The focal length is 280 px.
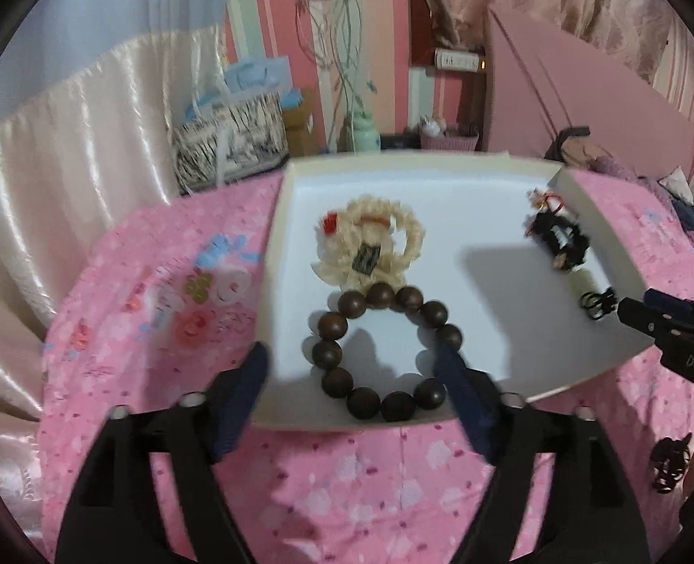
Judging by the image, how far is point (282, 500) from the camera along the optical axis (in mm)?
124

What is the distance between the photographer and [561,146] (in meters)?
0.67

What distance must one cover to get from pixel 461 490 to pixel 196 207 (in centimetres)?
36.1

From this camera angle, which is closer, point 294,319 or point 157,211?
point 294,319

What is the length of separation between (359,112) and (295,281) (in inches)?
31.12

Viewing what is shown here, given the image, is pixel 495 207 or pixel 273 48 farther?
pixel 273 48

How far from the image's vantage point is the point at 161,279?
0.707 ft

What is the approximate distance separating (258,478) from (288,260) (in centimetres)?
16.6

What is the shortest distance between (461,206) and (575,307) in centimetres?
14.8

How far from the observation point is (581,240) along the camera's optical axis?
20.3cm

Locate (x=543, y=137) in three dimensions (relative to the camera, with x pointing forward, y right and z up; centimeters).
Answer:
(70.2, 69.2, 50.5)

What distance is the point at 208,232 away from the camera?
0.25 metres

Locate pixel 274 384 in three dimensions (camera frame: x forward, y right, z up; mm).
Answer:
(168, -47, -66)

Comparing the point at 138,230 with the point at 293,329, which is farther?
the point at 138,230

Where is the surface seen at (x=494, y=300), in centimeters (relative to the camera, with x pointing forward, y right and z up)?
(19.2, 11.2, -1.4)

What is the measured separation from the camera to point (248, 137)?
18.00 inches

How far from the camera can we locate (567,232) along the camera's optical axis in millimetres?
213

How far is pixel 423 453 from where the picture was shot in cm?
13.8

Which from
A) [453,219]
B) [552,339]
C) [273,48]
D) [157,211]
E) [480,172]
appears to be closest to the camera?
[552,339]

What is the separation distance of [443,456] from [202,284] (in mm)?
209

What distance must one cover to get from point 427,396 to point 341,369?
0.05 meters

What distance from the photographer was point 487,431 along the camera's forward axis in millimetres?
65

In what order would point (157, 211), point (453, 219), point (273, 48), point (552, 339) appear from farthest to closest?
point (273, 48) → point (157, 211) → point (453, 219) → point (552, 339)
